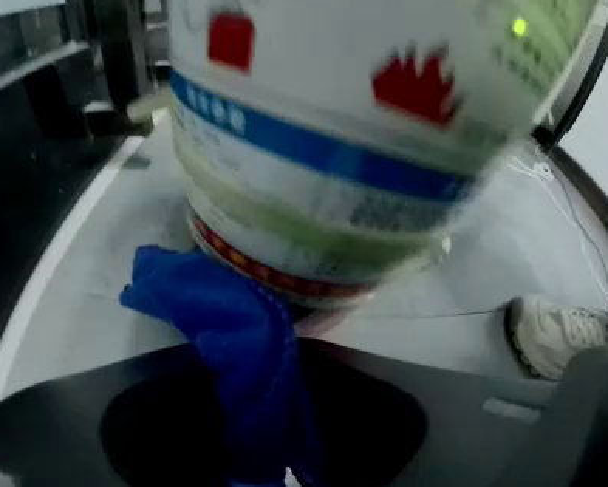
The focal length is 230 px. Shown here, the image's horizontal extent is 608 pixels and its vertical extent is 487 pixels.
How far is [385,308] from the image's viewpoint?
0.816 ft

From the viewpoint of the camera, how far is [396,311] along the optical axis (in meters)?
0.250

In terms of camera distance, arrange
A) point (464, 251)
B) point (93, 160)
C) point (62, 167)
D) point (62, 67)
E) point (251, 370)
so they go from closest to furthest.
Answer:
point (251, 370)
point (62, 67)
point (62, 167)
point (93, 160)
point (464, 251)

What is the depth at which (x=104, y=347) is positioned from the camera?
14.5cm

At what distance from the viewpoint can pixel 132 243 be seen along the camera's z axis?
205 millimetres

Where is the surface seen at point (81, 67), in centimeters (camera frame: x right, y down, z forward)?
(-25.3, -21.0, 15.2)

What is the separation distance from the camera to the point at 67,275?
16.1 cm

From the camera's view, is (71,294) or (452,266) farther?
(452,266)

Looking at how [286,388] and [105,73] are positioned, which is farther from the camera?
[105,73]

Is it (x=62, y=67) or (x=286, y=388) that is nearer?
(x=286, y=388)

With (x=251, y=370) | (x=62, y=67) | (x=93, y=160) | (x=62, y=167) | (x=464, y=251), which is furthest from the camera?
(x=464, y=251)

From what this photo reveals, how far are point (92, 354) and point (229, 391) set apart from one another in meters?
0.162

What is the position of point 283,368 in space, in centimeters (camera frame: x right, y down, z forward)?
(-0.7, 4.9, 8.6)

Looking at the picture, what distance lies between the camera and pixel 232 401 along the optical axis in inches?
3.16

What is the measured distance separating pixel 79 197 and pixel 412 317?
16.99 inches

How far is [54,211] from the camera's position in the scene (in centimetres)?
17.7

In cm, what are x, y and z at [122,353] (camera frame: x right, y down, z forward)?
(-14.5, 9.6, 14.9)

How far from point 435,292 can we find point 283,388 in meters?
0.259

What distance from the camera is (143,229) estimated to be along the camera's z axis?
21.8 centimetres

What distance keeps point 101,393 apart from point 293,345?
6.8 centimetres

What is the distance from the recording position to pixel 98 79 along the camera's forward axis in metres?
0.178

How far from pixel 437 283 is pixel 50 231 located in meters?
0.474

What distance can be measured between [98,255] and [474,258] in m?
0.506
